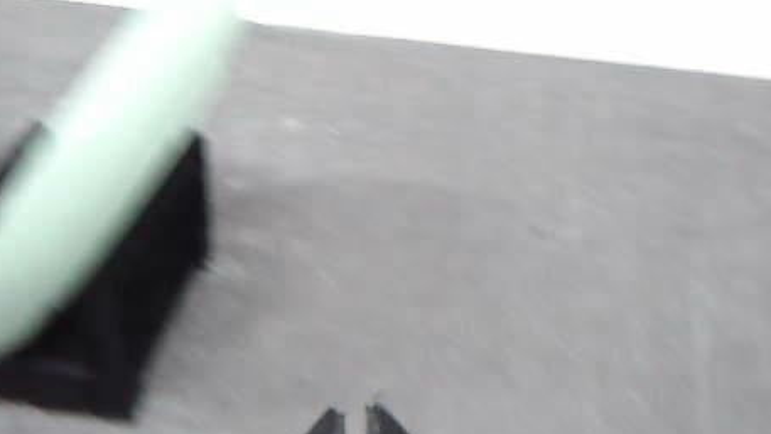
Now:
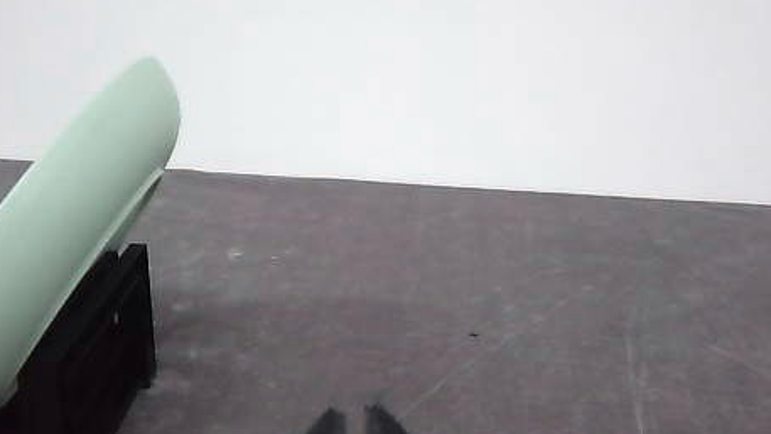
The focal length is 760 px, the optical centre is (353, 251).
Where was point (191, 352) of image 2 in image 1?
[246, 234]
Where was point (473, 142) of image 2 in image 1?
[552, 3]
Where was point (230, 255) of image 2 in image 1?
[288, 126]
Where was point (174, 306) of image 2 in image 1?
[229, 182]
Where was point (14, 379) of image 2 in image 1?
[72, 283]
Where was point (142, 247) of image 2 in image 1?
[195, 134]
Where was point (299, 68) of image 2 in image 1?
out of view
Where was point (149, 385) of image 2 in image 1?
[203, 268]
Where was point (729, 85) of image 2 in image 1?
out of view
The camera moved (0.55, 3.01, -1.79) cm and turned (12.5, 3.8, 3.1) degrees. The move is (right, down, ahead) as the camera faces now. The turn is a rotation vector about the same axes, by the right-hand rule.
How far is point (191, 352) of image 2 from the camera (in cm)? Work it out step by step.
Same point in image 1: (246, 234)
Lens distortion: small
Corrected for the turn = (246, 234) rotated by (-12.5, -3.8, -3.1) degrees = (195, 410)
Disparity in y = 410 - 352 = 58 px
Pixels from centre = 410 - 251 = 159 px
Depth = (focal length * move down - pixels from centre * move ahead) / disparity = (760 * 3.01 - 159 * (-1.79)) / 58 = (2287.6 - (-284.61)) / 58 = 2572.21 / 58 = 44.3 cm
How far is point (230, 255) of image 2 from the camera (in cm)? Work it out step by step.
Same point in image 1: (288, 126)
Lens distortion: small
Corrected for the turn = (288, 126) rotated by (-12.5, -3.8, -3.1) degrees = (236, 298)
Disparity in y = 298 - 255 = 43 px
Pixels from centre = 298 - 251 = 47 px
Depth = (focal length * move down - pixels from centre * move ahead) / disparity = (760 * 3.01 - 47 * (-1.79)) / 43 = (2287.6 - (-84.13)) / 43 = 2371.73 / 43 = 55.2 cm
